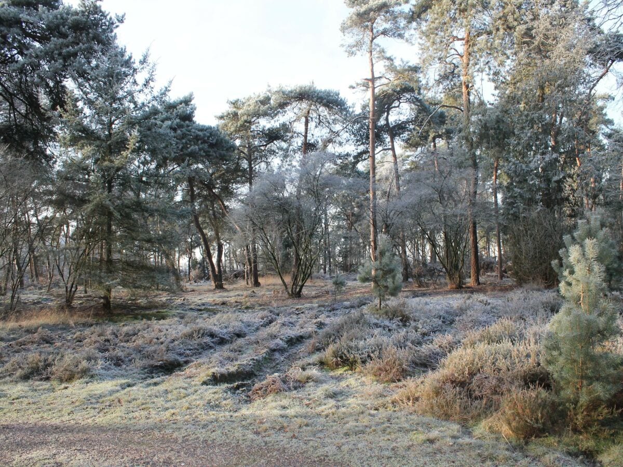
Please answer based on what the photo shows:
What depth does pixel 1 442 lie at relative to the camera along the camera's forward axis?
3465 millimetres

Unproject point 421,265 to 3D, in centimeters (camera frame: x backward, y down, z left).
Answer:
(-1839, 152, -522)

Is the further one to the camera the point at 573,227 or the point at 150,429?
the point at 573,227

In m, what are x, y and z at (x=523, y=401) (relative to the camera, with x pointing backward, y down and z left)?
(-3.71, 1.61, -2.03)

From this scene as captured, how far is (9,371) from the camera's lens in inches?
229

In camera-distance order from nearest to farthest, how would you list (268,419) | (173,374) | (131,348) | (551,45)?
(268,419) → (173,374) → (131,348) → (551,45)

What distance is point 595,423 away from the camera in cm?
341

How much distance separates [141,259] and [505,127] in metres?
14.7

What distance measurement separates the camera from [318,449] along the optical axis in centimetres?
344

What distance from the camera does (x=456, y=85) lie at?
1808cm

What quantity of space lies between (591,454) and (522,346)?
190 centimetres

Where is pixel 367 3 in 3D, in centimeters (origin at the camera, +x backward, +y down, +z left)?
(-1510, -897, -218)

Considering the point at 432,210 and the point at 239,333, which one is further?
the point at 432,210

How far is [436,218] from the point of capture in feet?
51.1

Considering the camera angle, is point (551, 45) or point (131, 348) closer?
point (131, 348)

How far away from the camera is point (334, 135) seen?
1892 centimetres

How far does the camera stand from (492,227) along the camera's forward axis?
59.8ft

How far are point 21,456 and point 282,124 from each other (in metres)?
20.1

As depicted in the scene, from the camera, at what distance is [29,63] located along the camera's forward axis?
8914mm

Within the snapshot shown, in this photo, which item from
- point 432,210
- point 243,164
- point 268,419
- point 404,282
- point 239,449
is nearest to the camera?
point 239,449

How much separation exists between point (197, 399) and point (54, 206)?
893cm

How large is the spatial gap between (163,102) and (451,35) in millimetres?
11918

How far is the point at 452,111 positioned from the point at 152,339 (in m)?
16.9
